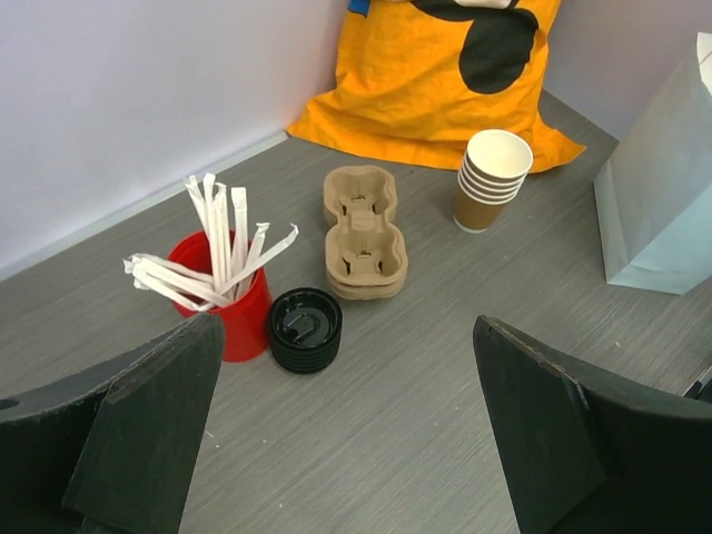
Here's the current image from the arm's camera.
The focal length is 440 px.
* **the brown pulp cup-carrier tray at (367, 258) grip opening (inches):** 3.8
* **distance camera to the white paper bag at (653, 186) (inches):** 22.2
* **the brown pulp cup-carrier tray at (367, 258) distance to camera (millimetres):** 622
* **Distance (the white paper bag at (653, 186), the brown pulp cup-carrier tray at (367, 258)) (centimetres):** 38.8
